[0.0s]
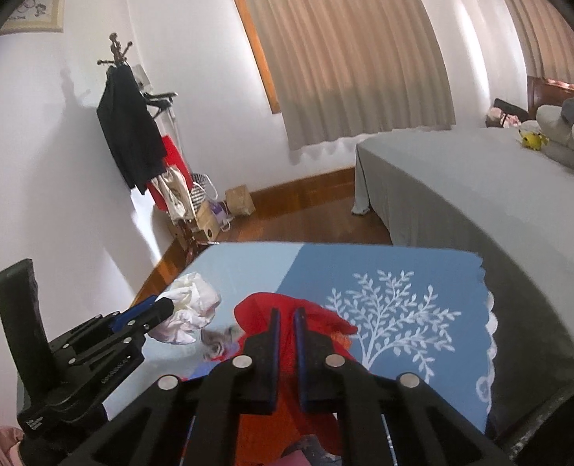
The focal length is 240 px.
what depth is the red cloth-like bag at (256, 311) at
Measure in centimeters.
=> 14.0 centimetres
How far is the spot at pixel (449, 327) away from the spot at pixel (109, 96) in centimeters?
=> 164.6 centimetres
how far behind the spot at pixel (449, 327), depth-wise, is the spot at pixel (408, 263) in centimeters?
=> 11.7 centimetres
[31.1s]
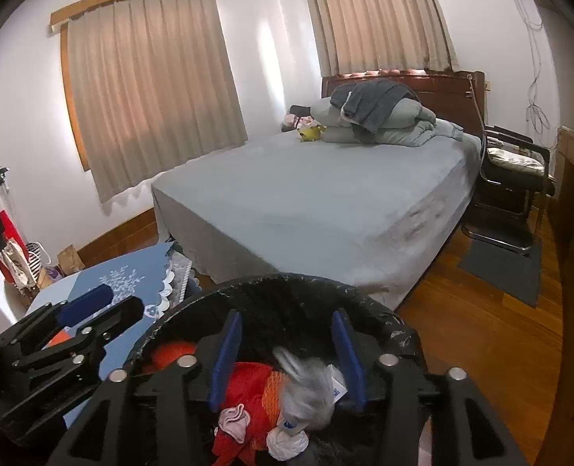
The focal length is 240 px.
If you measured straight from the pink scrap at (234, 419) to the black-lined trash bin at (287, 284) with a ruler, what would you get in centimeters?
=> 20.5 centimetres
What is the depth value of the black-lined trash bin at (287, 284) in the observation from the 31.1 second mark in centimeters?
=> 32.1 centimetres
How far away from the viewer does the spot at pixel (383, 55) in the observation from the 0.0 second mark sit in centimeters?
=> 154.1 centimetres
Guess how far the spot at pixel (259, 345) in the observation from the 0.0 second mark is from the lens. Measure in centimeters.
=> 9.0 centimetres
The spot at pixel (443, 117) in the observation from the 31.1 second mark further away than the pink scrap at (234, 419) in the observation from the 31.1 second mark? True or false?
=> True
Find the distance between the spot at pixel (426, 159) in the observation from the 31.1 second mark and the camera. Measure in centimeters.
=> 93.7 centimetres
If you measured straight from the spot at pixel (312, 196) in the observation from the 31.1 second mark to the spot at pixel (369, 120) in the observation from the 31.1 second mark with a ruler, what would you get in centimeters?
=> 77.5 centimetres
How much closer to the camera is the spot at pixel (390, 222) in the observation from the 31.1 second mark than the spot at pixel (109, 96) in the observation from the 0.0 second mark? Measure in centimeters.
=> 35.2 centimetres
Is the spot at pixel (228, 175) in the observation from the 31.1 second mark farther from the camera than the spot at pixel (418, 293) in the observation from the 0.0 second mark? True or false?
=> True
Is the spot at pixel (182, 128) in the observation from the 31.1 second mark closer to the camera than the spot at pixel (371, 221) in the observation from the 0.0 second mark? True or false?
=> False
